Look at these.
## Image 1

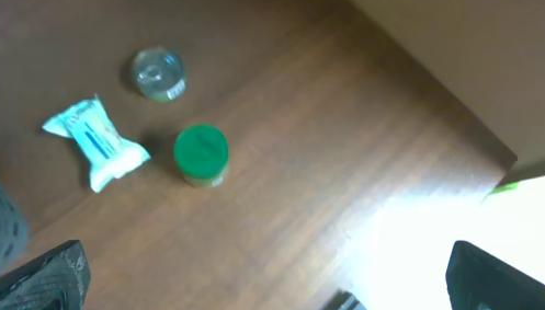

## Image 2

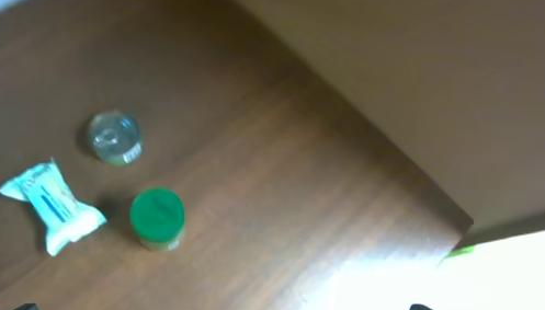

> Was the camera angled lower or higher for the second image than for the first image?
higher
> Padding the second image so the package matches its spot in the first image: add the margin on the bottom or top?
bottom
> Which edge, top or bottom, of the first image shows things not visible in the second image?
bottom
